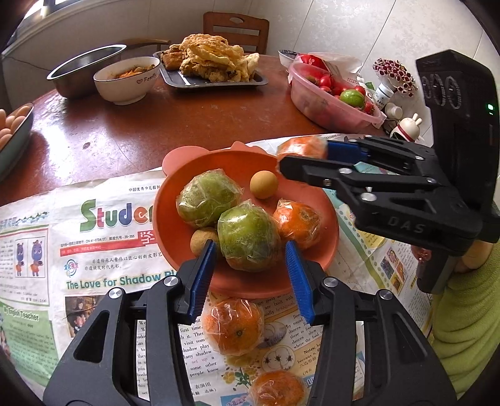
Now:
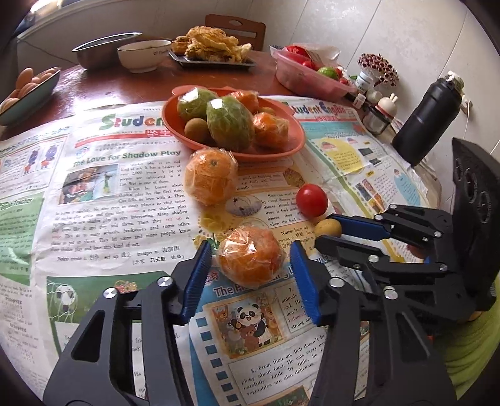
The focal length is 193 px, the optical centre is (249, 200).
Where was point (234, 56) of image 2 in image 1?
[239, 72]
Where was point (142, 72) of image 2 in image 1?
[127, 104]
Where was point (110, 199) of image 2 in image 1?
hidden
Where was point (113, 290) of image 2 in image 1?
on the gripper
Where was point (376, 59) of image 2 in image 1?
[394, 66]
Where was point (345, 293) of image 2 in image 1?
on the gripper
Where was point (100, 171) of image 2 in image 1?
hidden
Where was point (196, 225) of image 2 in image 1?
[223, 364]
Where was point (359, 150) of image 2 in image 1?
hidden
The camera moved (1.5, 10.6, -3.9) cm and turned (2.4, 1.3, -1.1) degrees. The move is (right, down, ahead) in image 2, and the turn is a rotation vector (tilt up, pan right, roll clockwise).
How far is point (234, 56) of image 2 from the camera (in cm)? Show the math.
Same point in image 1: (239, 72)
Lens distortion: too large to triangulate
Depth by eye ≈ 35.7 cm
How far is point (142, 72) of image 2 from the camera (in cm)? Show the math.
Same point in image 1: (127, 104)
Lens distortion: too large to triangulate
Depth by eye ≈ 27.3 cm
